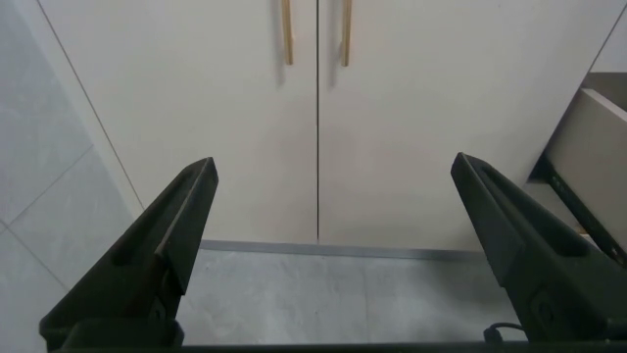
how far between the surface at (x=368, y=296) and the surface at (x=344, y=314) Around 0.074 meters
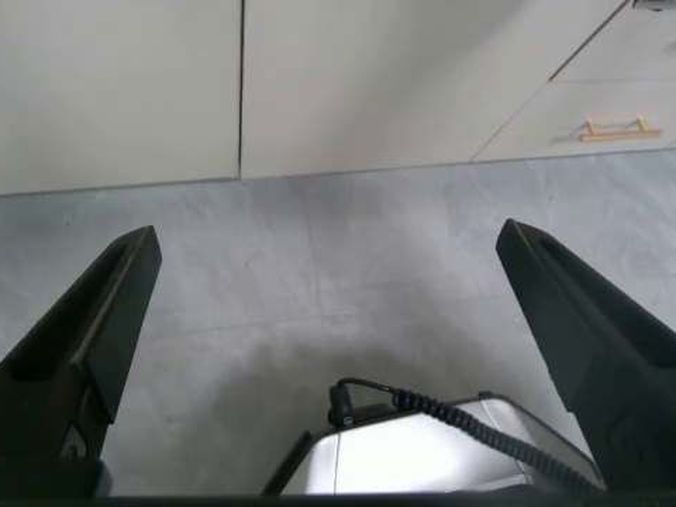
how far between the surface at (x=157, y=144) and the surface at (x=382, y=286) Around 0.458 meters
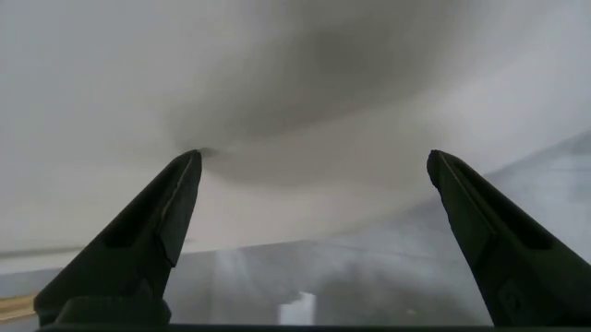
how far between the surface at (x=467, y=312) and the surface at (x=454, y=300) Around 0.027 meters
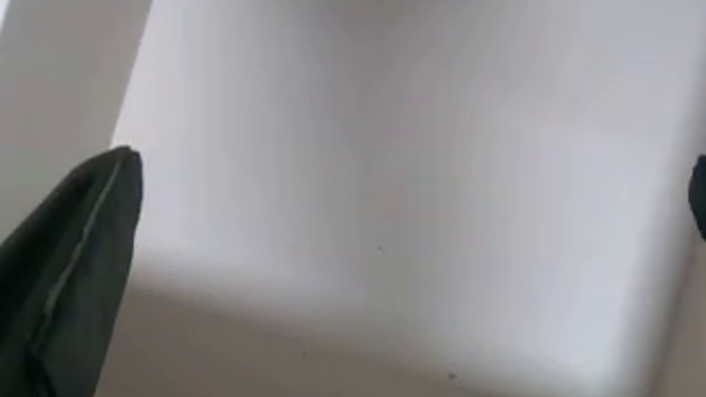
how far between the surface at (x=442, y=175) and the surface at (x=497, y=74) Around 0.063 meters
